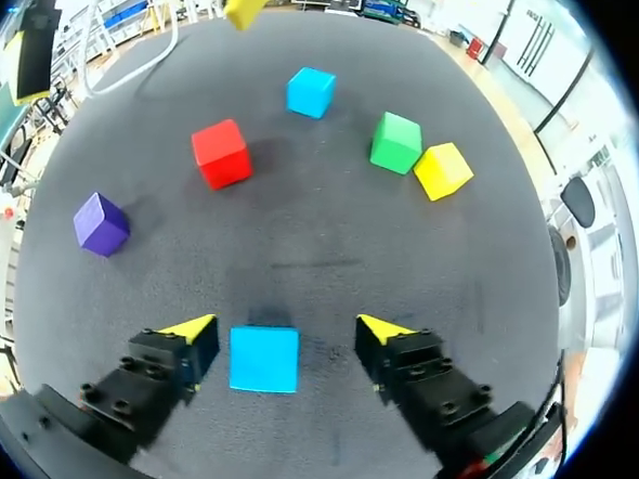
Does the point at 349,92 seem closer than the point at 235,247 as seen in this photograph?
No

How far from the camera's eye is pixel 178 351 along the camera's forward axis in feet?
0.187

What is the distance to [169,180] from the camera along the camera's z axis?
139mm

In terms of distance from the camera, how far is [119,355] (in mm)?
95

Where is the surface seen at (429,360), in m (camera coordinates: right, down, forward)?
(0.040, 0.042, 0.066)

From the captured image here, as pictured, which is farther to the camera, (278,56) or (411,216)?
(278,56)

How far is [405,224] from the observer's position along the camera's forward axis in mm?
151

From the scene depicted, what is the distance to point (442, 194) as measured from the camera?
6.14 inches

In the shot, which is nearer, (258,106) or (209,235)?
(209,235)

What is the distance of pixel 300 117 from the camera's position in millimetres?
171

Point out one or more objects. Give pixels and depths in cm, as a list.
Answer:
- worktop (321, 245): 13.9 cm
- blue cube (263, 359): 8.8 cm

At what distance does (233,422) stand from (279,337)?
74mm

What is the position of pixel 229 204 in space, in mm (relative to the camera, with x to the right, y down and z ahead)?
(-58, -23, 139)

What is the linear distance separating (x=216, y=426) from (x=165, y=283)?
0.097 meters

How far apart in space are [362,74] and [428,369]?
0.270 m

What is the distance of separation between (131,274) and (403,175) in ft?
0.690

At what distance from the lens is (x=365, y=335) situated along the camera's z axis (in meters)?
0.090

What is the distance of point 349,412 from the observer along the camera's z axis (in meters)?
0.108
